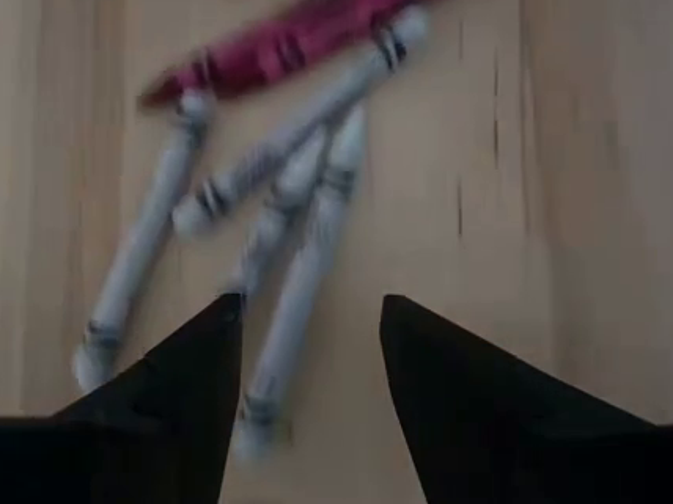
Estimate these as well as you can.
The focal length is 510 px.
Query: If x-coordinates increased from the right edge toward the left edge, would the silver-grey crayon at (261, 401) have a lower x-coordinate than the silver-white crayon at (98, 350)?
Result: Yes.
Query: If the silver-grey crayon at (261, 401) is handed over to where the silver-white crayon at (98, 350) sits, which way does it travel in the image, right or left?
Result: Left.
